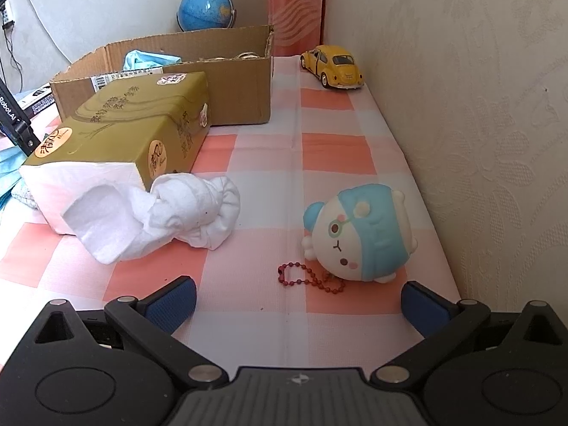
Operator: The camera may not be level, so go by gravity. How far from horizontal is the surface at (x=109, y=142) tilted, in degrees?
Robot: 4
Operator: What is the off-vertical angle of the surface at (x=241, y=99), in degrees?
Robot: 4
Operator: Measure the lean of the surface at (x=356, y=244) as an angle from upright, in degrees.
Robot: 33
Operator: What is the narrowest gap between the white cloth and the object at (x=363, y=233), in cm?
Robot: 4
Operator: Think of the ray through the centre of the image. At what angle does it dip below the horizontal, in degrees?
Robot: 43
